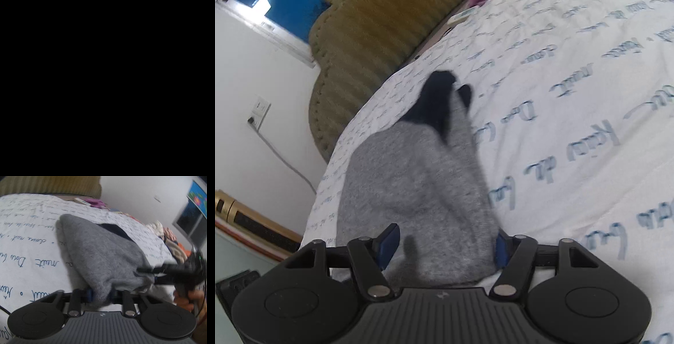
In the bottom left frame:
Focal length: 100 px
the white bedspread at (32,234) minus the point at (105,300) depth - 0.060 m
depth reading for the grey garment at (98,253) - 0.156 m
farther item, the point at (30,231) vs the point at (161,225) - the point at (161,225)
